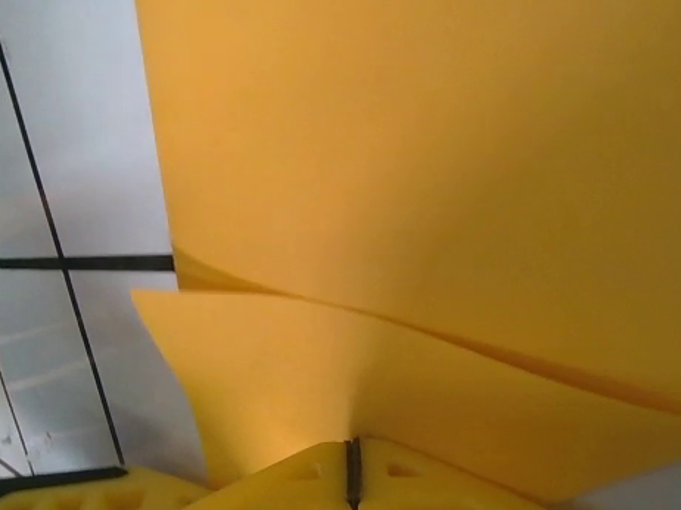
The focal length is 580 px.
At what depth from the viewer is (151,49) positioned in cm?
10.2

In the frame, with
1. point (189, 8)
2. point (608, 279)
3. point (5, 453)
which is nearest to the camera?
point (608, 279)

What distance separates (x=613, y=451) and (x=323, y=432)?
0.049 m

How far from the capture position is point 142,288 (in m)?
0.132

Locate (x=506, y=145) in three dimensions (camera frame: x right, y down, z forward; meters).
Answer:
(0.018, -0.012, 0.064)

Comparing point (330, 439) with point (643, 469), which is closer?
point (643, 469)

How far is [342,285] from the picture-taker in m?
0.087

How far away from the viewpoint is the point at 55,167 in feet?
0.477

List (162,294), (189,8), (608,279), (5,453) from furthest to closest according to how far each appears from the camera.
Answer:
(5,453), (162,294), (189,8), (608,279)

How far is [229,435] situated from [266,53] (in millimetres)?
77

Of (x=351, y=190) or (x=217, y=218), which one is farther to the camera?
(x=217, y=218)

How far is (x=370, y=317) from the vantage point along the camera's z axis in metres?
0.084

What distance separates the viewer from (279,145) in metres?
0.087

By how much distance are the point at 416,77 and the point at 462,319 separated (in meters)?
0.030

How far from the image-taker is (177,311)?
12.0 centimetres

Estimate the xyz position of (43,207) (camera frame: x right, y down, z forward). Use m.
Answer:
(-0.080, -0.013, 0.157)

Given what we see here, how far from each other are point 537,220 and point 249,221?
0.049 m

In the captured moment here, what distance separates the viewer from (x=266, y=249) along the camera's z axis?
0.096 meters

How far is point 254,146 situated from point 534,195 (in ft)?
0.149

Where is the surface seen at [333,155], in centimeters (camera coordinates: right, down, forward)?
(-0.1, -1.4, 8.1)

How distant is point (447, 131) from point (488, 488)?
0.045 metres

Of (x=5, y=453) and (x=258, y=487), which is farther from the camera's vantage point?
(x=5, y=453)

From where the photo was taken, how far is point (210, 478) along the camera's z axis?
0.134 metres
